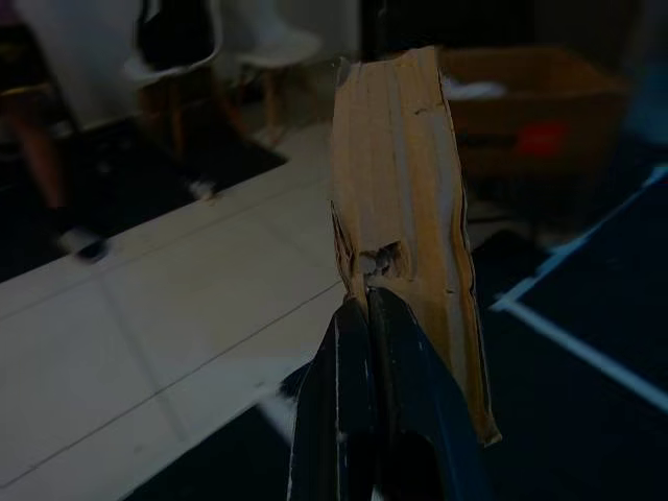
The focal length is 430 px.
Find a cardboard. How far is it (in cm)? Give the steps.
Pixel: (398, 190)
Edge pixels: (337, 262), (467, 243)
Size in pixels = √((467 − 337)² + (262 − 243)²) = 131 px
Real size ≈ 3.9 cm
Distance = focal length × real size ÷ size in pixels = 430 × 3.9 ÷ 131 = 12.8 cm
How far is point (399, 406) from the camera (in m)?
0.068
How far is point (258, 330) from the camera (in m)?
1.089
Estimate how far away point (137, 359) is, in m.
1.063
